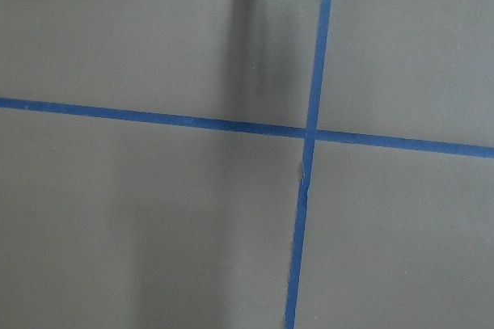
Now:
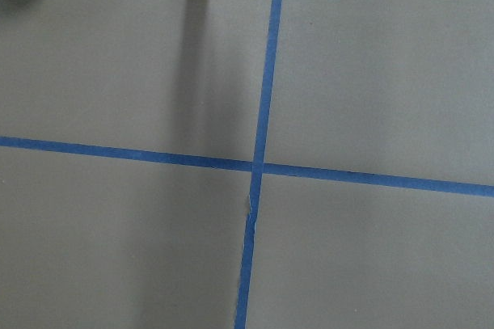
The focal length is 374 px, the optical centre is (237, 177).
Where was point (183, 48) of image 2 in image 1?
[233, 12]
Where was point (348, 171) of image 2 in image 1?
[401, 138]
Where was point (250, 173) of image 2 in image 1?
[303, 140]
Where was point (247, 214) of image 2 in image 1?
[299, 180]
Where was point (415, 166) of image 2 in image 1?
[467, 133]
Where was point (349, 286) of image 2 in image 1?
[399, 249]
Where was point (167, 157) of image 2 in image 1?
[220, 124]
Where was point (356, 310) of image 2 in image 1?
[405, 271]
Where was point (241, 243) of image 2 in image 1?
[294, 209]
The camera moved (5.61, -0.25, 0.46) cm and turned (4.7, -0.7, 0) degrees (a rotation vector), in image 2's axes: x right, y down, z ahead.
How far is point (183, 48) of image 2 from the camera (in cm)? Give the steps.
Same point in image 1: (233, 12)
Lens distortion: small
With the camera's turn undone = (233, 12) rotated by (-4.7, 0.7, 0) degrees = (238, 47)
Disparity in x = 238 - 183 = 55 px
Pixels from centre = 238 - 237 = 1 px
Depth = (focal length * move right - pixels from centre * move ahead) / disparity = (374 * 5.61 - 1 * 0.46) / 55 = (2098.14 - 0.46) / 55 = 2097.68 / 55 = 38.1 cm
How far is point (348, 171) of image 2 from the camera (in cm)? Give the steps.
Same point in image 1: (401, 138)
Lens distortion: small
With the camera's turn undone = (401, 138) rotated by (-4.7, 0.7, 0) degrees = (406, 169)
Disparity in x = 406 - 348 = 58 px
Pixels from centre = 406 - 237 = 169 px
Depth = (focal length * move right - pixels from centre * move ahead) / disparity = (374 * 5.61 - 169 * 0.46) / 58 = (2098.14 - 77.74) / 58 = 2020.4 / 58 = 34.8 cm
